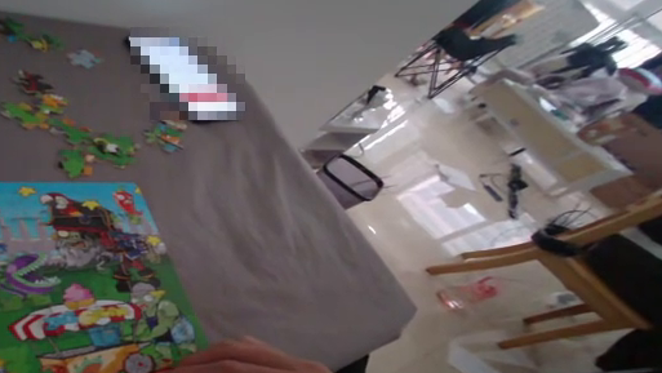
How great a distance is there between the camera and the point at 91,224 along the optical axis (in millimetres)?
261

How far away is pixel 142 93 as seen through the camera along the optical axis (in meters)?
0.406

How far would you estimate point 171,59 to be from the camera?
17.95 inches

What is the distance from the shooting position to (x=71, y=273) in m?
0.221

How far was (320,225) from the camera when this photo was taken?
0.437 metres

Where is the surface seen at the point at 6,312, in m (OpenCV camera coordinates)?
(-0.173, 0.091, 0.176)

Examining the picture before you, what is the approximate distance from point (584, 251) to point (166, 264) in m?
1.800

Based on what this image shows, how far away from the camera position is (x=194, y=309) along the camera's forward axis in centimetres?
26.7

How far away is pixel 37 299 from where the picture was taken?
0.192 m

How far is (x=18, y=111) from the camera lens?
0.286m

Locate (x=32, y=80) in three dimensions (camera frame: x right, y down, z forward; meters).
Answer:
(-0.253, -0.131, 0.319)

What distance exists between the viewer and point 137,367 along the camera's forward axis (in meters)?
0.206

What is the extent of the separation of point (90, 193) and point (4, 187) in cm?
6.2

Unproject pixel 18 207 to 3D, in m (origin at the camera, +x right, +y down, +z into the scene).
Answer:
(-0.202, 0.013, 0.228)
